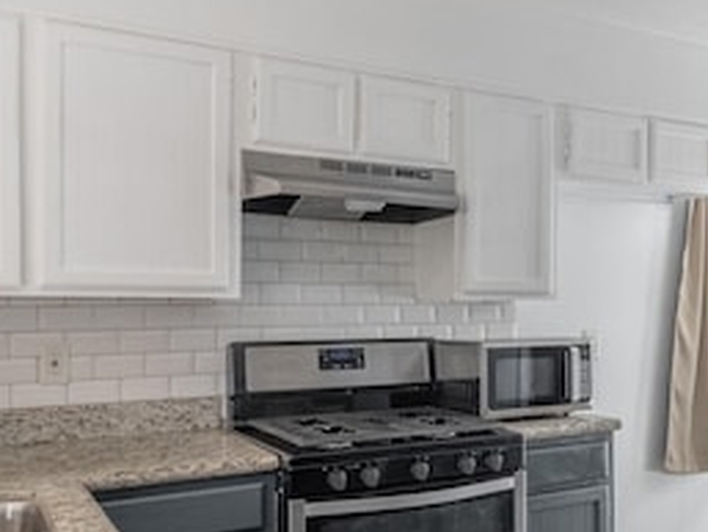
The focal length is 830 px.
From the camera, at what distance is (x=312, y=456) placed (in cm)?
232

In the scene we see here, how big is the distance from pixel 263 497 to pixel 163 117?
1157 mm

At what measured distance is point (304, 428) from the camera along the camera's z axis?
8.71 feet

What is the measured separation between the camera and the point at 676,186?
3.37m

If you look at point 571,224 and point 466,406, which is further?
point 571,224

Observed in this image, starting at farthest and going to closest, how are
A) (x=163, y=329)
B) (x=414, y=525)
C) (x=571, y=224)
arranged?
(x=571, y=224) → (x=163, y=329) → (x=414, y=525)

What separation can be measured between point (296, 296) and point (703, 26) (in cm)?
199

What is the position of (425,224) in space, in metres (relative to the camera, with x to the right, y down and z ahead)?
(0.28, -0.15, 3.16)

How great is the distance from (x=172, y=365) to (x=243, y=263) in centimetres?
43

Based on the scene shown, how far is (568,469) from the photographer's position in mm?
2815

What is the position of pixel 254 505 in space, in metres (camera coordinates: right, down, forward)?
(-0.26, 0.66, 2.28)

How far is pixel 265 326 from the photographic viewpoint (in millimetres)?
3006

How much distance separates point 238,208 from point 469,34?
1.08 metres

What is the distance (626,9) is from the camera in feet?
10.4

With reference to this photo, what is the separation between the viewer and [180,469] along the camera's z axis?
2.22 metres

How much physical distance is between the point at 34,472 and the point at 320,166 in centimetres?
119

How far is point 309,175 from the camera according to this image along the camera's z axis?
8.68 ft

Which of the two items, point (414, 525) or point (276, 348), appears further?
point (276, 348)

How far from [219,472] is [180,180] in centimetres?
90

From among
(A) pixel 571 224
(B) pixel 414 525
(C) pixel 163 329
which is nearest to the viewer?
(B) pixel 414 525

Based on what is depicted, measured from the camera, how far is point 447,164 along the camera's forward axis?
2950 millimetres

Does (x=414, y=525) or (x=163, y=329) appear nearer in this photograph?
(x=414, y=525)

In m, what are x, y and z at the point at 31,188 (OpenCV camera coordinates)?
(-0.87, -0.20, 2.47)
